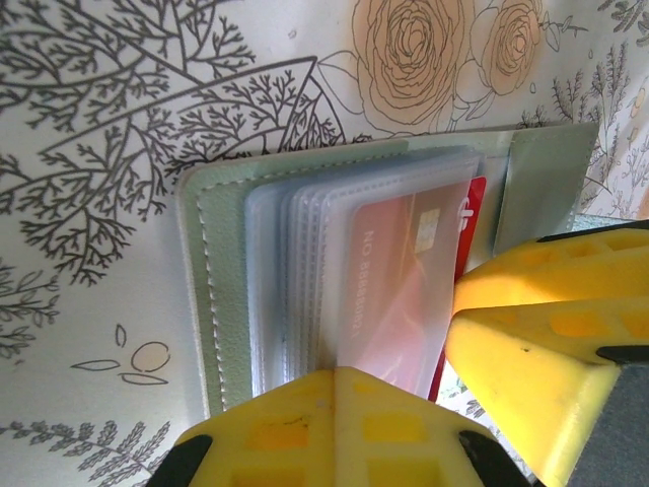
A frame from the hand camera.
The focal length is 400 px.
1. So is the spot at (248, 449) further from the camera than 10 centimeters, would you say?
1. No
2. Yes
1
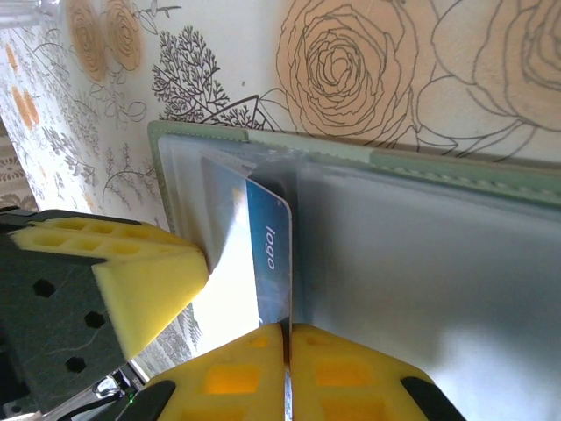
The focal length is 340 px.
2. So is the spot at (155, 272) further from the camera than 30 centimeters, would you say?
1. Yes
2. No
2
